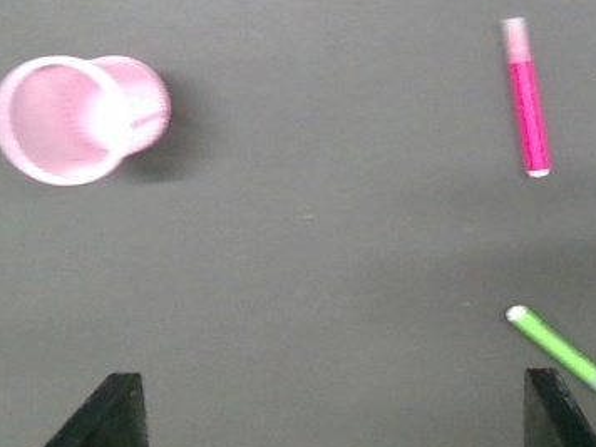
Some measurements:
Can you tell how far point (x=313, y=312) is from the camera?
0.591 m.
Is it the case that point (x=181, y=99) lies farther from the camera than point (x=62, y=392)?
Nope.
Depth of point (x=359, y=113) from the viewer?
0.535 m.
